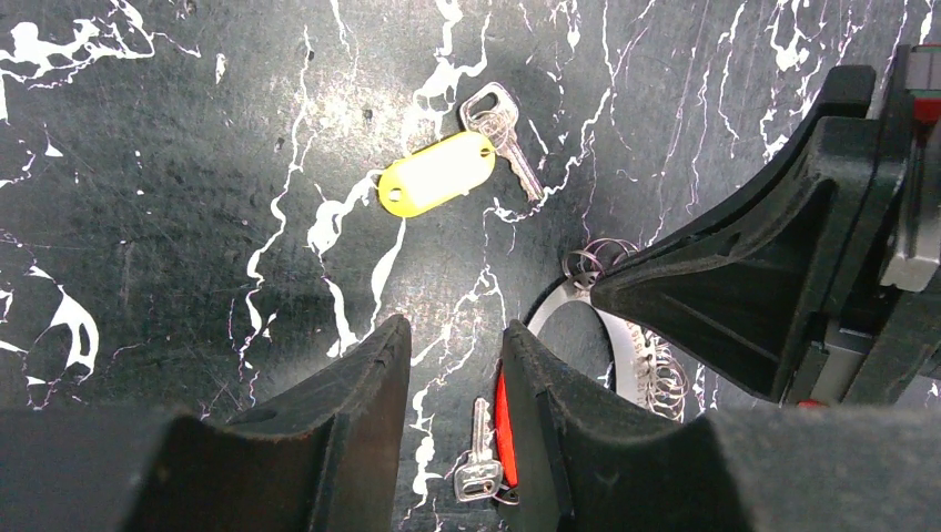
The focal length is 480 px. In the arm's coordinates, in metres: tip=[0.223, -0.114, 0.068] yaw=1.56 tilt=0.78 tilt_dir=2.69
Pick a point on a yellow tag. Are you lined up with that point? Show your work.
Yellow tag: pixel (439, 172)
Where the gripper would land if lowered vertically: (405, 291)
Offset right in the image ≈ 0.012 m
Offset up in the image ≈ 0.048 m
Image right, in the arm's axes = (cos(yaw), sin(yaw)) = (cos(1.56), sin(1.56)) = (0.011, 1.000)
Image up, in the arm's axes = (-sin(yaw), cos(yaw)) = (-1.000, 0.011)
Move = offset right × image right + offset up × image up = 0.012 × (0.011, 1.000) + 0.048 × (-1.000, 0.011) = (-0.048, 0.013) m
Target = tip + move = (0.223, -0.114) + (-0.048, 0.013) = (0.175, -0.101) m
Distance to move = √((-0.048)² + 0.013²) = 0.050 m
Lined up (within 0.02 m)? 0.050 ≥ 0.02, so no
